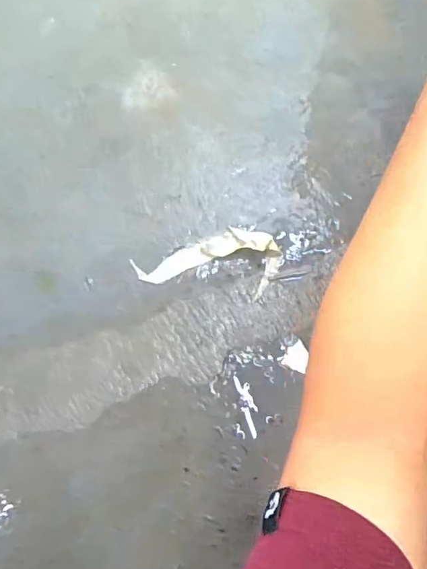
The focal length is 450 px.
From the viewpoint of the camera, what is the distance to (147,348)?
2.400 feet

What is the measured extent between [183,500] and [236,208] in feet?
1.63

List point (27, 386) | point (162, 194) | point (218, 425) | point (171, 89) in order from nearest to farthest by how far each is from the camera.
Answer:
point (218, 425), point (27, 386), point (162, 194), point (171, 89)

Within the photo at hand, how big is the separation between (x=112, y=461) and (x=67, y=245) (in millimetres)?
383

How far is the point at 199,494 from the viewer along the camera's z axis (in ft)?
2.15

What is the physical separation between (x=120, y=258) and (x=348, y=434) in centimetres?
62.3

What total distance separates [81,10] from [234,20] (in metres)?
0.34

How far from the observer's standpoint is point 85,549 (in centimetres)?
65.4

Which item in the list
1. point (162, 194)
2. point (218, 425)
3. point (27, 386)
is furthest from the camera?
point (162, 194)

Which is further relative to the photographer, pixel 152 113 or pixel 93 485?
pixel 152 113

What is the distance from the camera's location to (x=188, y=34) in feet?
3.22

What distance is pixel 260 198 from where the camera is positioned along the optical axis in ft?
2.77

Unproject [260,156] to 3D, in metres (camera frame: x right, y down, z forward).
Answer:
(0.093, -0.250, 0.884)

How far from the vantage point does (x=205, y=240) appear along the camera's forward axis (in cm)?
80.5

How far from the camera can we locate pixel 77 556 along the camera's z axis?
2.118 feet

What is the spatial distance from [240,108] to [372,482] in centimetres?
85.6

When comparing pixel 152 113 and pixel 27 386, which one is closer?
pixel 27 386

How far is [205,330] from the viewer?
73.4cm

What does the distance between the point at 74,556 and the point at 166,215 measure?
55.7 centimetres

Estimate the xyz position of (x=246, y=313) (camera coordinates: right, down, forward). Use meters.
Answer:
(0.054, 0.048, 0.743)

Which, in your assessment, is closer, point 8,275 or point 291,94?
point 8,275

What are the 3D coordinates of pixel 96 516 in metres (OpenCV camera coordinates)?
(-0.175, 0.346, 0.677)

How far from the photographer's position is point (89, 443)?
0.69 meters
